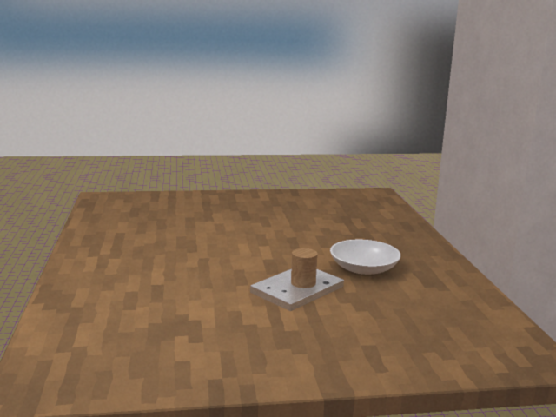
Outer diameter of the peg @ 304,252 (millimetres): 41 millimetres
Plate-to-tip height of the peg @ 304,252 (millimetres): 53 millimetres
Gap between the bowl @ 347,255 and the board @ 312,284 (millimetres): 31 millimetres
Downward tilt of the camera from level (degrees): 18 degrees
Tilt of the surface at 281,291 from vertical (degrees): 89 degrees
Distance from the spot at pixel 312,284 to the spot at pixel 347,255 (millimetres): 163 millimetres
